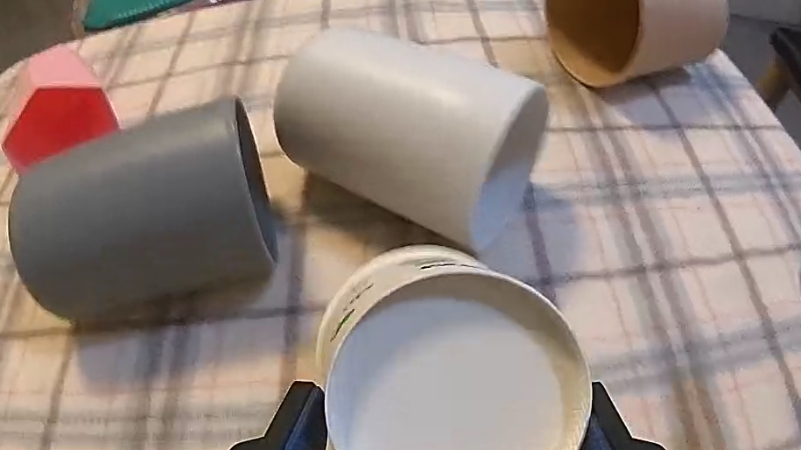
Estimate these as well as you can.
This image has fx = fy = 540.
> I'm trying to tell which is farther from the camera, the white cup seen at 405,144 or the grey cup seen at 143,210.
The farther one is the white cup.
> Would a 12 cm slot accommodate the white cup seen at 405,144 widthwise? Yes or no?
yes
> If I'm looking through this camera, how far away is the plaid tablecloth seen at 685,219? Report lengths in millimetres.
Looks like 243 mm.
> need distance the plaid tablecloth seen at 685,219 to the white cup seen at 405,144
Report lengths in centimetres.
~14.3 cm
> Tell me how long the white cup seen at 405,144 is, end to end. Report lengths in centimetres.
About 11.6 cm.
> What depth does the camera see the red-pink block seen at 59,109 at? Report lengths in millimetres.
206 mm.
